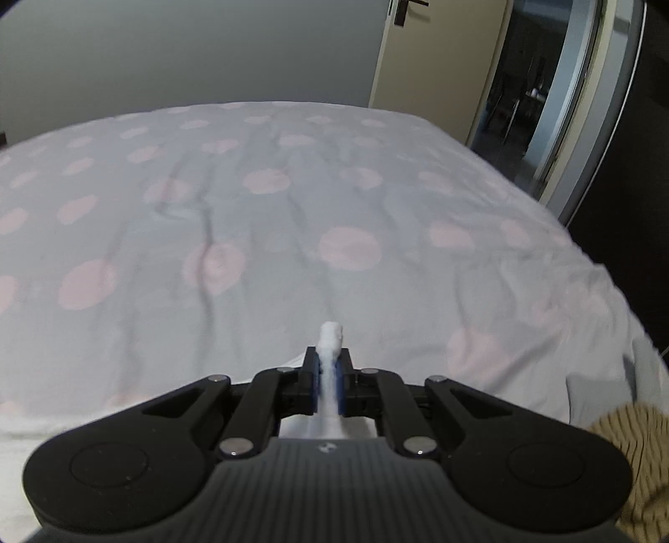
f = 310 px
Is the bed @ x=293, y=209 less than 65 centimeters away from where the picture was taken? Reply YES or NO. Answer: YES
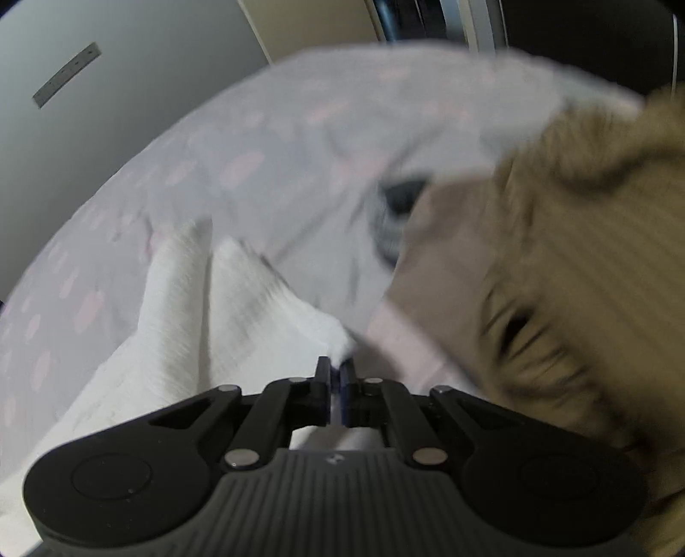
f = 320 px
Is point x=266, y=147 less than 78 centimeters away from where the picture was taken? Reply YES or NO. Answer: YES
